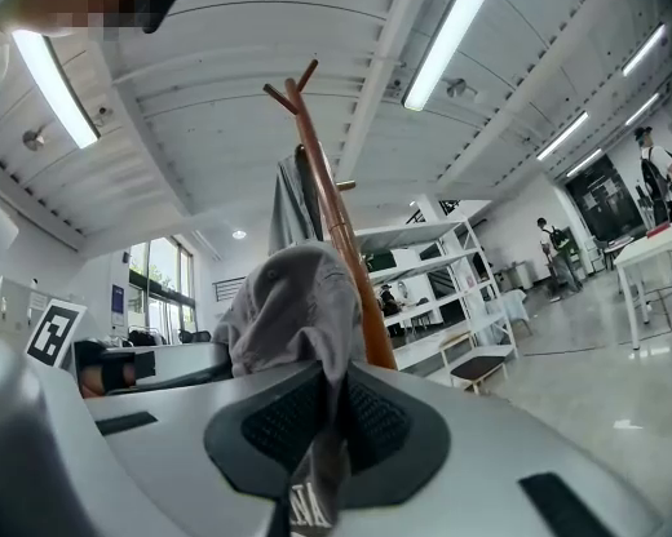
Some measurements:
Find the distance between the point at (455,303) and the camera.

Its depth is about 383 centimetres.

Is the distance from the camera to the point at (464,297) smaller than the distance from the camera to the point at (168,243)? Return a boolean.

True

Depth estimate for the point at (220,269), please.

516 centimetres.

Depth check: which is nearer the camera, the point at (191,160) or the point at (478,152)?

Going with the point at (191,160).

Checking: how far is the point at (374,261) from my camera right now?

About 186 centimetres from the camera.

Any idea how far the point at (455,303) is from the point at (191,160)?

About 504 centimetres.

